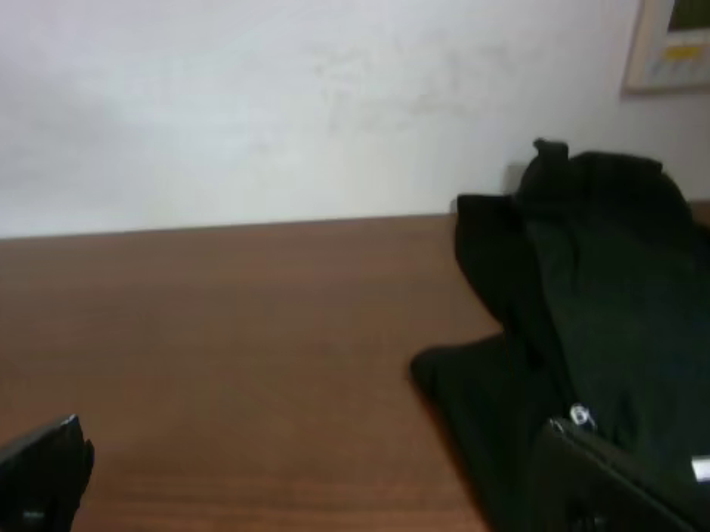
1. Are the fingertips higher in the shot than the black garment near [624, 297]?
no
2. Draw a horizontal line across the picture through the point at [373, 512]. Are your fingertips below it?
no
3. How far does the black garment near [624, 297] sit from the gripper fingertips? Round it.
approx. 39 centimeters
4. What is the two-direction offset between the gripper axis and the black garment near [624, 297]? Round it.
right by 26 centimeters and down by 12 centimeters
